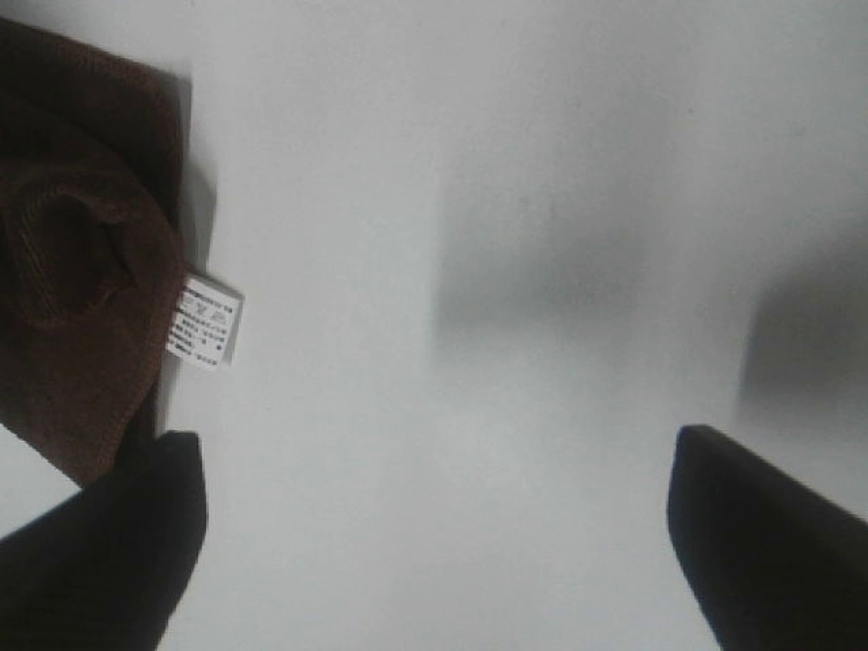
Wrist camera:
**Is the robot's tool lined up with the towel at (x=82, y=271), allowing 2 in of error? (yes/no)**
no

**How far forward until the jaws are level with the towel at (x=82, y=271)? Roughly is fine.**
0.11 m more.

